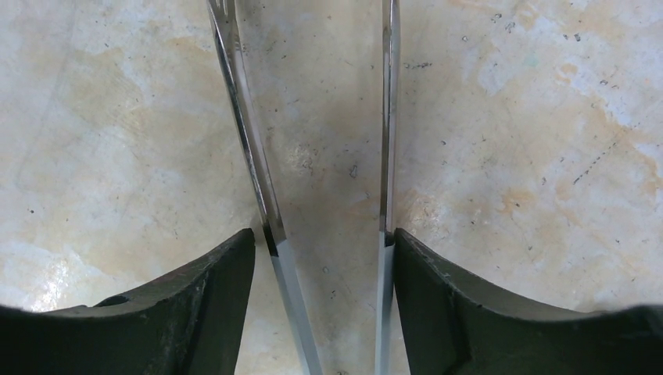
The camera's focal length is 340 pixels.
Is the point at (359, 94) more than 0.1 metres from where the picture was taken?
yes
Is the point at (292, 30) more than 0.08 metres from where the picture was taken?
yes
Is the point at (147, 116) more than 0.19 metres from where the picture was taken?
no
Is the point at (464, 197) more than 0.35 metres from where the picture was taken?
no
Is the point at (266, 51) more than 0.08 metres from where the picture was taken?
yes
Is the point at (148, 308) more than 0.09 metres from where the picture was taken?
no
